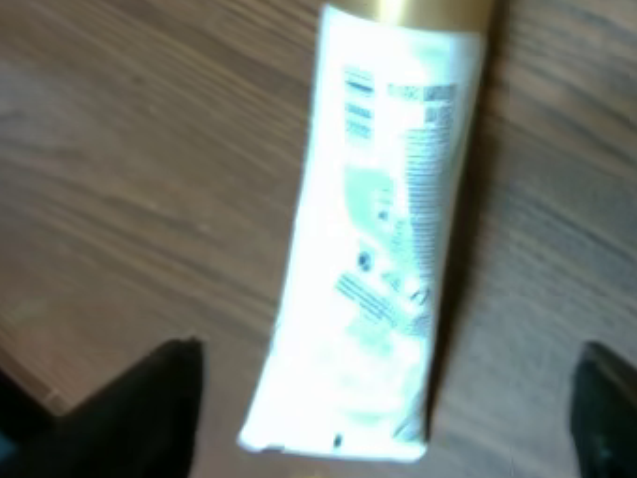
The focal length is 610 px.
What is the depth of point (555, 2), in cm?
18.3
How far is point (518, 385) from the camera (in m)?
0.23
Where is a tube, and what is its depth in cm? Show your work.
Pixel: (338, 407)
Edge pixels: (302, 179), (454, 204)
Size in the image = √((454 − 302)² + (204 − 179)²) = 154 px
True size ≈ 5.1 cm
Depth = focal length × true size / size in the image = 610 × 5.1 / 154 = 20.2 cm
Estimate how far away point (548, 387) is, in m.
0.22
